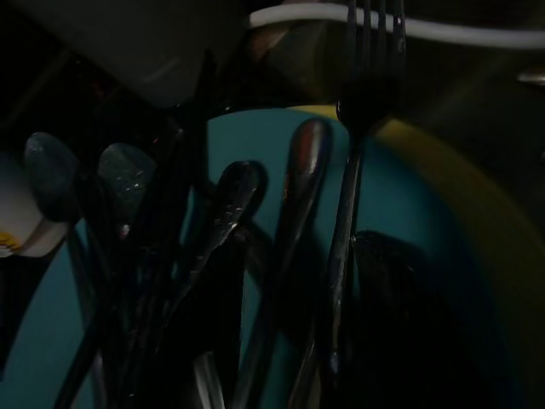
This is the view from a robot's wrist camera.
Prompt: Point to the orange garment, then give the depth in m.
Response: orange garment not visible

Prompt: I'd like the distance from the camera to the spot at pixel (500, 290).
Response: about 0.077 metres

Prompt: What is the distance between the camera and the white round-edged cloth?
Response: white round-edged cloth not found

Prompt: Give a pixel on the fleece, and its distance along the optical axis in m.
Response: not in the image

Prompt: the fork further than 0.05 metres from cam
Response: yep

